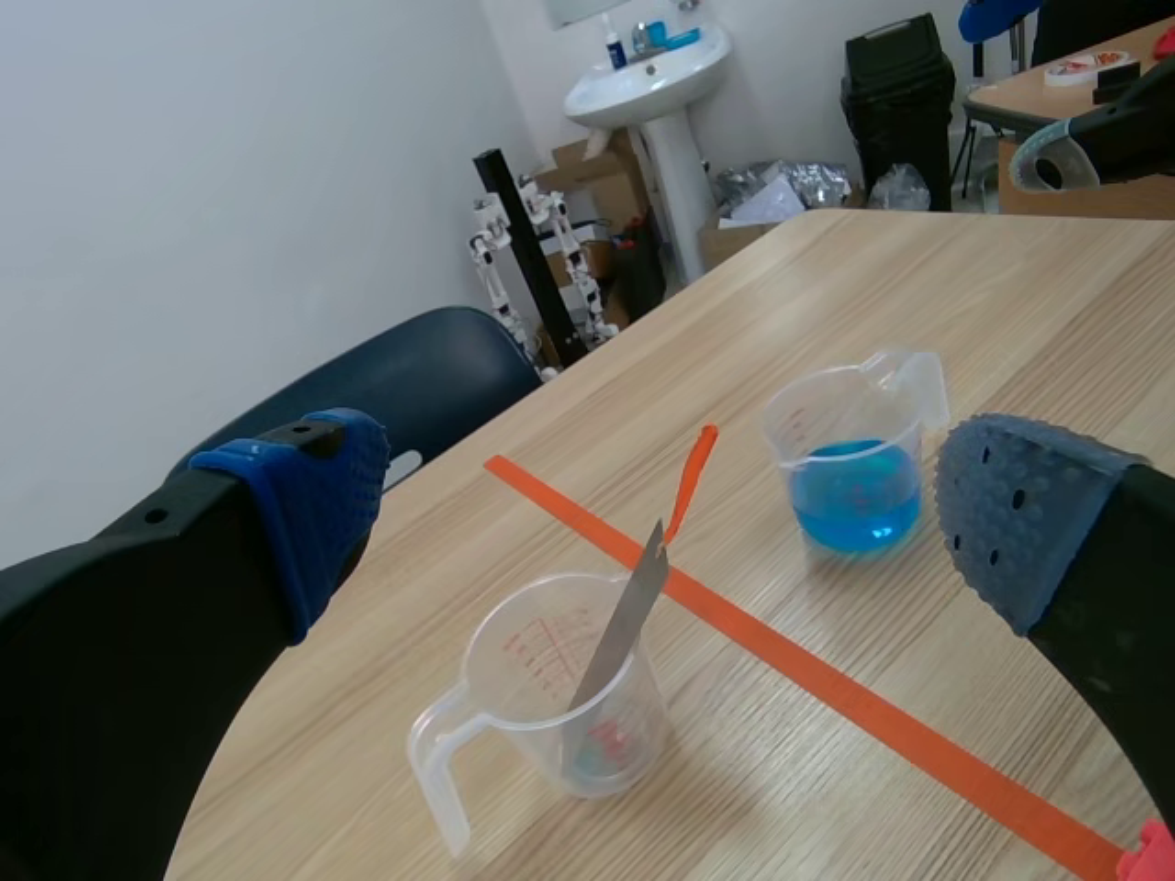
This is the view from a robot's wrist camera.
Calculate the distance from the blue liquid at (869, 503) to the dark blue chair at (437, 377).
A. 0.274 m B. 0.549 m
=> B. 0.549 m
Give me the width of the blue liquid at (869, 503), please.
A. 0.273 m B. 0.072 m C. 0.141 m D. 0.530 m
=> B. 0.072 m
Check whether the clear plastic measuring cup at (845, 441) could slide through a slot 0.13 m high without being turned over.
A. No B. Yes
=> B. Yes
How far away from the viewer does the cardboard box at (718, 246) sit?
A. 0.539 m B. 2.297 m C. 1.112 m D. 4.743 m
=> B. 2.297 m
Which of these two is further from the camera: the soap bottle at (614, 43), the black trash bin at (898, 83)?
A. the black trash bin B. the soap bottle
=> B. the soap bottle
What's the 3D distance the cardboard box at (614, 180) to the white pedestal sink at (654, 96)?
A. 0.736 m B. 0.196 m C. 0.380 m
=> C. 0.380 m
